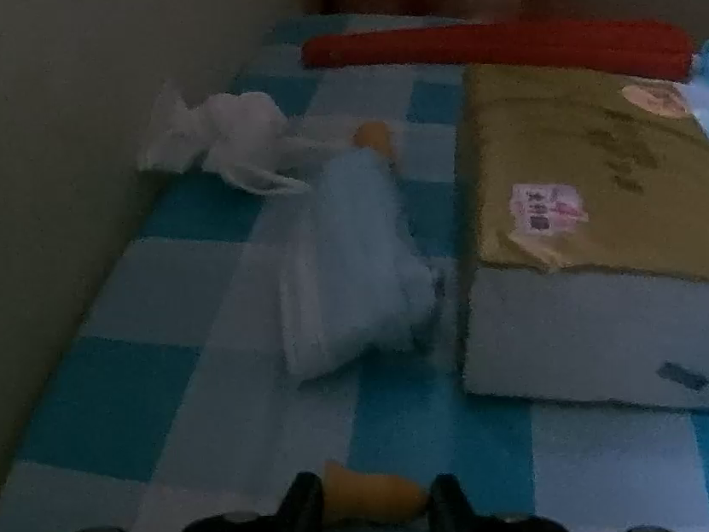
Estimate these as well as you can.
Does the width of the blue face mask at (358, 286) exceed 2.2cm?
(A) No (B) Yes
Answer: B
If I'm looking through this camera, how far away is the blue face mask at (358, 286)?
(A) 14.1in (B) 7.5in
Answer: B
